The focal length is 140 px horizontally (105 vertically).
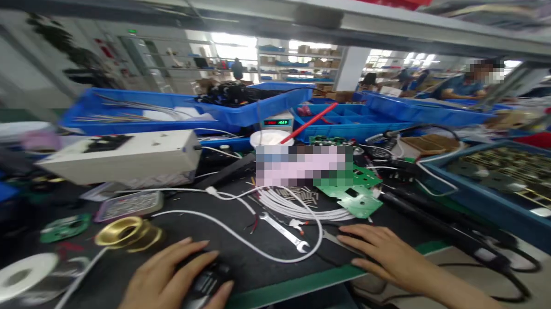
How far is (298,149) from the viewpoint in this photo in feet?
1.725

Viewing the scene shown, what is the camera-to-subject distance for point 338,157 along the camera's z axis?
1.134ft

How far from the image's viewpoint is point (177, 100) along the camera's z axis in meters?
0.623

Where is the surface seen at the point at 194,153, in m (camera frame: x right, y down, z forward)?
(-0.186, -0.003, 0.349)

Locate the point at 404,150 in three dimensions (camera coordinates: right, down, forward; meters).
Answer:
(0.462, -0.020, 0.479)

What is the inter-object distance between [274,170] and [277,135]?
178 mm

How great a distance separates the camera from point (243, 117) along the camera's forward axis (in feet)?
1.424

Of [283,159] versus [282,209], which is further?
[283,159]

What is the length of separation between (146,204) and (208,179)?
135 millimetres

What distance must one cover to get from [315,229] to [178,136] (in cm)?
39.1

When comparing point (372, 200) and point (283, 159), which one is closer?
point (372, 200)

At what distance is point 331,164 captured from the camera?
342 mm

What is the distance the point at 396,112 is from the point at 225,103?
0.673 metres

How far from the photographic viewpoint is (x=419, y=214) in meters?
0.285

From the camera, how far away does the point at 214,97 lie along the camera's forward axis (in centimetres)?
50.0

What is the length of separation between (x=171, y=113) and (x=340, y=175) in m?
0.700

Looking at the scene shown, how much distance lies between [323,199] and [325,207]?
0.087ft

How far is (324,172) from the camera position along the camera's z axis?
346 millimetres

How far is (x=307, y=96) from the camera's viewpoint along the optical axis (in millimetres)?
581

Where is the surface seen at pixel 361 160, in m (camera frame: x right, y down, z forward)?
(0.310, 0.031, 0.493)
